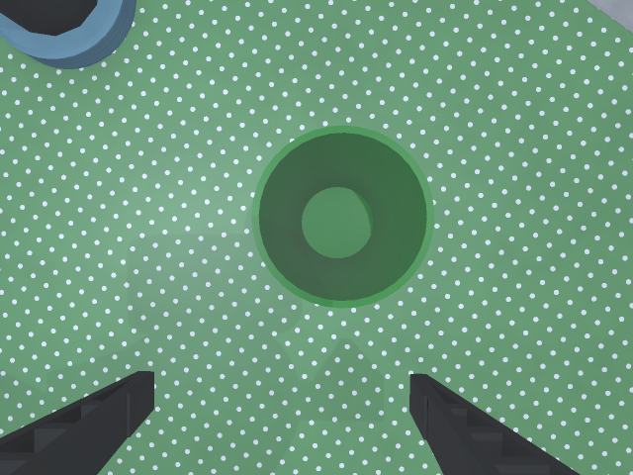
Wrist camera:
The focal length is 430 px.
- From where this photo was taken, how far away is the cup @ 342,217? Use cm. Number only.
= 27.7
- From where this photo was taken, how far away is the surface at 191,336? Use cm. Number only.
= 28.5
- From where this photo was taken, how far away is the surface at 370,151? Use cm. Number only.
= 19.1
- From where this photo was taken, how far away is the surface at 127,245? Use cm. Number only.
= 28.5
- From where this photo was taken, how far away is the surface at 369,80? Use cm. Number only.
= 28.0
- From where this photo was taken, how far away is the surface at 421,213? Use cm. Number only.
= 18.0
